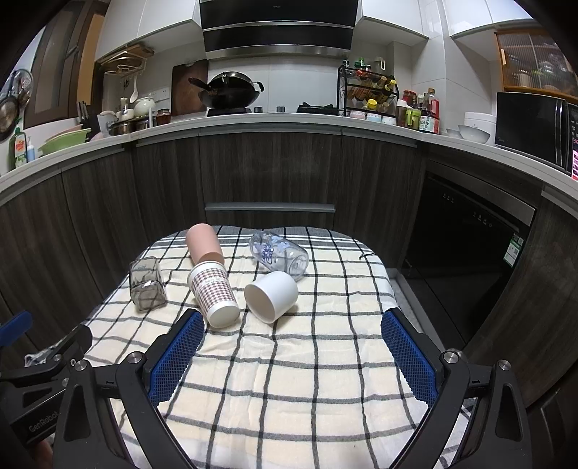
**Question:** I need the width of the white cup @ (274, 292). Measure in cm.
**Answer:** 8.5 centimeters

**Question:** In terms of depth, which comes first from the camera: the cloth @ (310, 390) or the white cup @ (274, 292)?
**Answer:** the cloth

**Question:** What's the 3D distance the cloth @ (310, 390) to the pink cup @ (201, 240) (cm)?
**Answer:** 34.6 centimeters

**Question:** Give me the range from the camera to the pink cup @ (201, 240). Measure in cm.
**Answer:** 43.2 centimeters

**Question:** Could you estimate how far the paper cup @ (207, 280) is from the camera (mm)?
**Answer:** 323 millimeters

